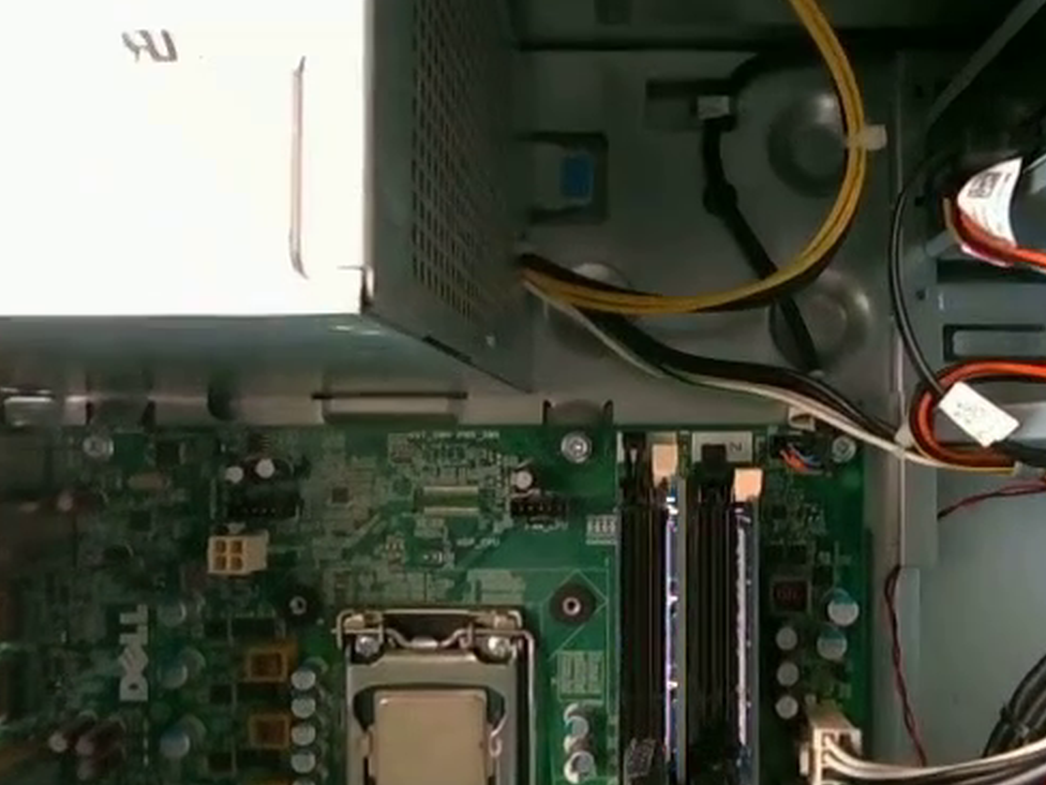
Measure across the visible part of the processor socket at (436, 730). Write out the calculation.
Actual size ≈ 4.7 cm
Opposite edges: (348, 735), (521, 727)
Size in pixels = √((521 − 348)² + (735 − 727)²) = 173 px
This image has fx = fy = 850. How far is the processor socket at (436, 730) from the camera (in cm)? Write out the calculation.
Distance = focal length × actual size / size in pixels = 850 × 4.7 / 173 = 23.1 cm
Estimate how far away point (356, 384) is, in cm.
21.0
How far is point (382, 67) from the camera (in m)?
0.094
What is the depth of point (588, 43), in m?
0.244
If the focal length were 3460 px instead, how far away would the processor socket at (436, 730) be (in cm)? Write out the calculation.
Distance = focal length × actual size / size in pixels = 3460 × 4.7 / 173 = 94.0 cm
